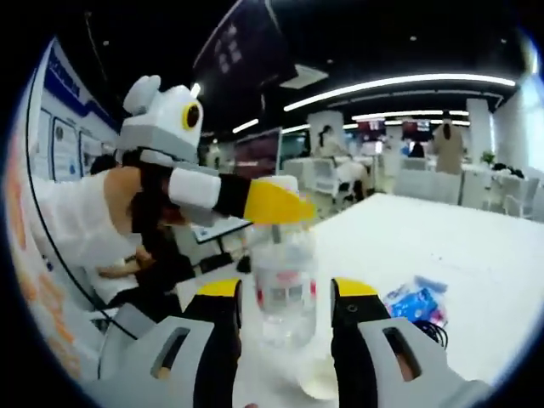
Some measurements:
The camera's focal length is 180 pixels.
If I'm looking through this camera, how far away is the surface at (413, 259)? Tell me briefly.
=> Close to 39.7cm.
If I'm looking through this camera, how far away is the surface at (265, 212)? Tell me briefly.
=> Close to 10.6cm.
If I'm looking through this camera, how far away is the surface at (336, 122)? Tell me briefly.
=> Close to 462.1cm.
If I'm looking through this camera, how far away is the surface at (252, 191)? Tell me briefly.
=> Close to 10.6cm.
If I'm looking through this camera, how far away is the surface at (410, 223)? Tell me briefly.
=> Close to 60.1cm.
If I'm looking through this camera, how far away is the surface at (408, 217)? Tell me briefly.
=> Close to 66.1cm.
